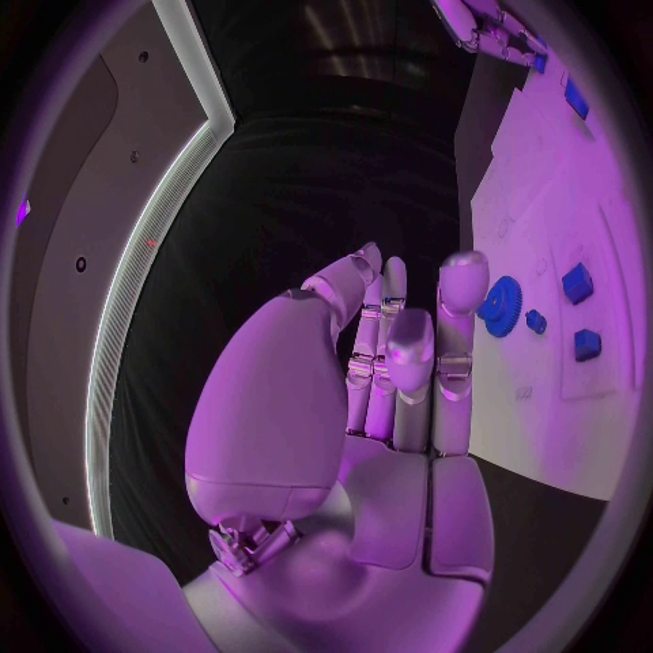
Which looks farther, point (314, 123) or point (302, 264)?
point (314, 123)

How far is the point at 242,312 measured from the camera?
696 mm

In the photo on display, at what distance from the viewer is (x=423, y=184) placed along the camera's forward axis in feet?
2.259

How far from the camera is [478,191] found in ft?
0.820

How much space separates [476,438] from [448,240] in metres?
0.646

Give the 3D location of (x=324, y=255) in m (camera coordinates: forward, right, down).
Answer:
(0.685, -0.017, -0.221)

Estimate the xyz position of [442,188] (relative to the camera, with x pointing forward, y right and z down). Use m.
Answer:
(0.668, 0.525, -0.515)

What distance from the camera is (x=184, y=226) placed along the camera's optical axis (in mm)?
1005

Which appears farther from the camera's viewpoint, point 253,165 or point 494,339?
point 253,165

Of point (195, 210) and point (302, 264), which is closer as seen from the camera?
point (302, 264)

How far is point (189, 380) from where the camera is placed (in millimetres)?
674

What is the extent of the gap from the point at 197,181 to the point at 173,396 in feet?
4.730

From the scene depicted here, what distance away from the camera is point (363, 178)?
0.751m

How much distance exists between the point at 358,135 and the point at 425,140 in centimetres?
38.9

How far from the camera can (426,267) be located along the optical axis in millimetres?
599

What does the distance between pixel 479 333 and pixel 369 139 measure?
1049mm

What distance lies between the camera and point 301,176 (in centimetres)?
83.9
